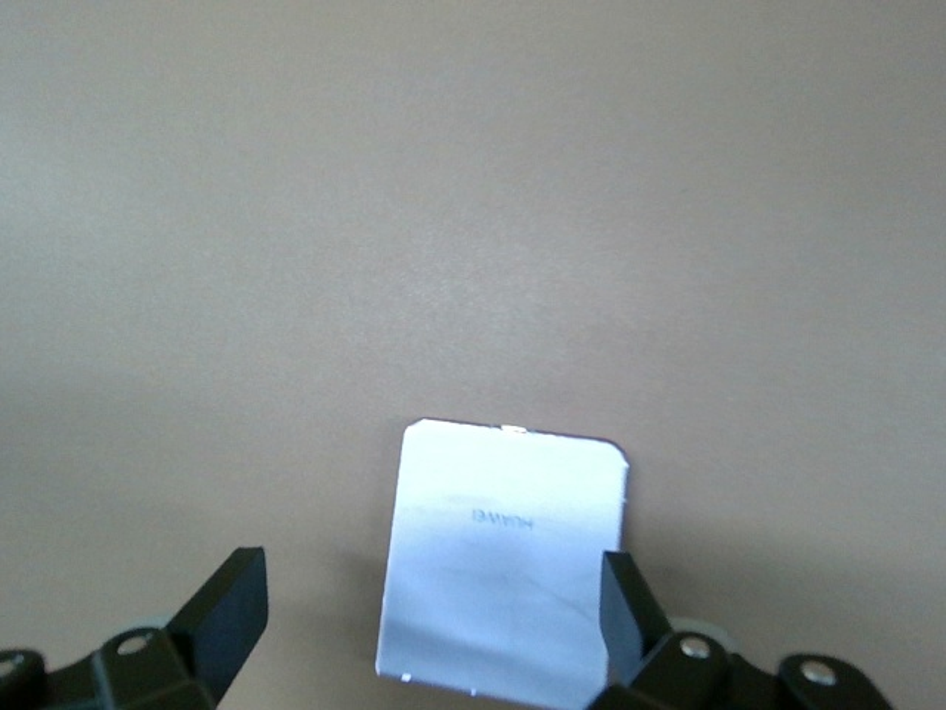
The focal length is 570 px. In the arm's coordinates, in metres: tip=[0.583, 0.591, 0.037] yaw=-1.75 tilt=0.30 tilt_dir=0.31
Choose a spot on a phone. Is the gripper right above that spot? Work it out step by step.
Phone: pixel (504, 553)
Where the gripper would land: (457, 546)
Error right in the picture ≈ 0.016 m
Error up in the picture ≈ -0.002 m
Picture right, in the arm's axes = (cos(yaw), sin(yaw)) = (cos(-1.75), sin(-1.75)) = (-0.178, -0.984)
Picture up, in the arm's axes = (-sin(yaw), cos(yaw)) = (0.984, -0.178)
Move = error right * picture right + error up * picture up = 0.016 * (-0.178, -0.984) + (-0.002) * (0.984, -0.178) = (-0.005, -0.015) m
Goal = tip + move = (0.583, 0.591) + (-0.005, -0.015) = (0.578, 0.576) m
Distance to move = sqrt((-0.005)^2 + (-0.015)^2) = 0.016 m
Lined up (within 0.02 m)? 0.016 < 0.02, so yes
